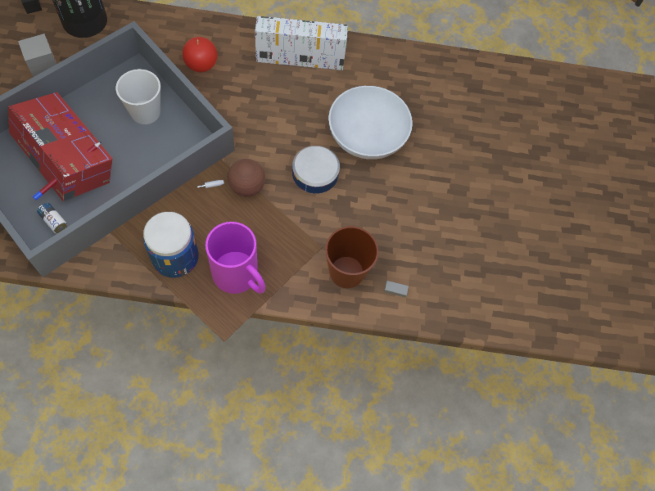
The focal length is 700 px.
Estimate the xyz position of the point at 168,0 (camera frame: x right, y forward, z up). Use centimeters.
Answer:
(-50.3, 221.3, 77.4)

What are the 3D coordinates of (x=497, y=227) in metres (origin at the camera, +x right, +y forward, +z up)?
(0.306, 1.263, 0.032)

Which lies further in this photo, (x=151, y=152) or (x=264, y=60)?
(x=264, y=60)

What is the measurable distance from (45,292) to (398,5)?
4.564 feet

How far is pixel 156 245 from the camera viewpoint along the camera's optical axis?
1.094 metres

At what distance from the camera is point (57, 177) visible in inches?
45.86

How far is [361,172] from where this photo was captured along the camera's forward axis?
1.292 m

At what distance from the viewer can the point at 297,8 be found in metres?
2.234

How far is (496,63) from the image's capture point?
4.650 ft

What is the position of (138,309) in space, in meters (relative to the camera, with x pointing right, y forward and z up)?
(-0.482, 1.791, -0.164)

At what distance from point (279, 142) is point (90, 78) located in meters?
0.381

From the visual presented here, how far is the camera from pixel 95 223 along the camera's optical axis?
45.47 inches

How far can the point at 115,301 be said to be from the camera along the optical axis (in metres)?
1.796

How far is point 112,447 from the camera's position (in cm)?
164.9

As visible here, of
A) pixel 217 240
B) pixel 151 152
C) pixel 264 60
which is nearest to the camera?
pixel 217 240

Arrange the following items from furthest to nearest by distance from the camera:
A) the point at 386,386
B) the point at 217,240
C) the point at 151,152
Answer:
the point at 386,386, the point at 151,152, the point at 217,240

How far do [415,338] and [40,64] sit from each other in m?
0.855

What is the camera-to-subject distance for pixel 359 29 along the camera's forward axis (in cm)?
221.6

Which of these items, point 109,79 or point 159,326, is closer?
point 109,79

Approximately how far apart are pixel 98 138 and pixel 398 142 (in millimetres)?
550

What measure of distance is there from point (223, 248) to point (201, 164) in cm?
17.2

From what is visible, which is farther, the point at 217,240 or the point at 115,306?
the point at 115,306

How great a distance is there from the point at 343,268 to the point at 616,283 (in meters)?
0.483
